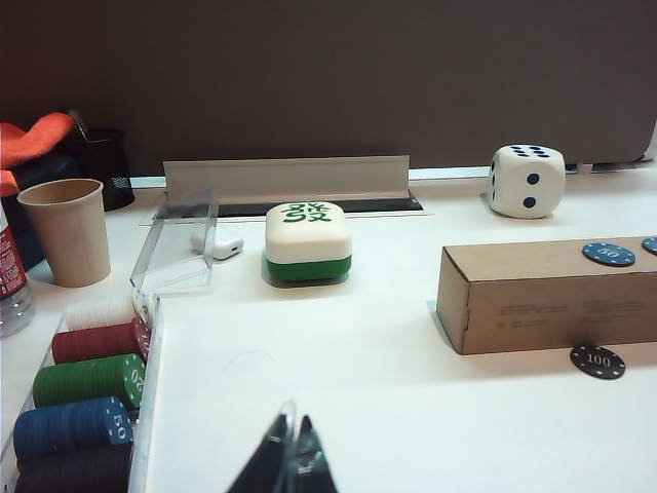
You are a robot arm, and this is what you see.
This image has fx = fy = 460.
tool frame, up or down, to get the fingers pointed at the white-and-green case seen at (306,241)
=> Down.
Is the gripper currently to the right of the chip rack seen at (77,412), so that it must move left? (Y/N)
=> Y.
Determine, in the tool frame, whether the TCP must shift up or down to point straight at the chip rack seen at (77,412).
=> Down.
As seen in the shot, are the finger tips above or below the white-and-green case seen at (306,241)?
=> Below.
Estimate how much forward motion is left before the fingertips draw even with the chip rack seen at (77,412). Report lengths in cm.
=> 12.3 centimetres.
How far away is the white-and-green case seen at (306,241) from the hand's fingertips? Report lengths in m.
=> 0.361 metres.
